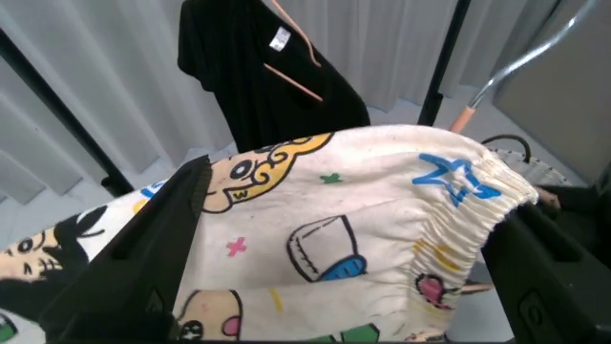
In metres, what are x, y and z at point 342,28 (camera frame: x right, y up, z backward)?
(0.161, 0.615, -1.311)

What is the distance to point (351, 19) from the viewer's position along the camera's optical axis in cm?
128.9

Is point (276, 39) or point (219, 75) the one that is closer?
point (276, 39)

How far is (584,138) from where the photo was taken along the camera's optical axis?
140.3 centimetres

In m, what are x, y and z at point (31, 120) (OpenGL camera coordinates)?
(-1.045, 0.202, -1.175)

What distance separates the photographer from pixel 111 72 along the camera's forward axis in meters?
1.149

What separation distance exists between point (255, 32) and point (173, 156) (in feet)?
3.928

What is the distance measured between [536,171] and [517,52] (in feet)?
3.487

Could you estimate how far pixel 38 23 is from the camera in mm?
963

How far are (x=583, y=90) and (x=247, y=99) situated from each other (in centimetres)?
155.8

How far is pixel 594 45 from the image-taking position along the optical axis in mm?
1286

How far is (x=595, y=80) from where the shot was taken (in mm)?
1313

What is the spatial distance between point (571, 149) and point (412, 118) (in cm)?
74.2

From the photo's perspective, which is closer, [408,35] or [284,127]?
[284,127]

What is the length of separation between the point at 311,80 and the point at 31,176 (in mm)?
1551

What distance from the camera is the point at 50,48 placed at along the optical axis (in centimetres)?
101.9

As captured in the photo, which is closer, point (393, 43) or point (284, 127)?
point (284, 127)

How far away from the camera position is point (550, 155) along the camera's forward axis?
1.556 meters

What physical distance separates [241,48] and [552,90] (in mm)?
1626

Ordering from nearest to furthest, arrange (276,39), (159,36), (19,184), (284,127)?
(276,39) < (284,127) < (159,36) < (19,184)

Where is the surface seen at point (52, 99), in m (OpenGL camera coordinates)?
(-0.371, 0.109, -0.454)

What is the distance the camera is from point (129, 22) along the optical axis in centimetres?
106.4

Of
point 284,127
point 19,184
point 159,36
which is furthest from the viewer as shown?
point 19,184
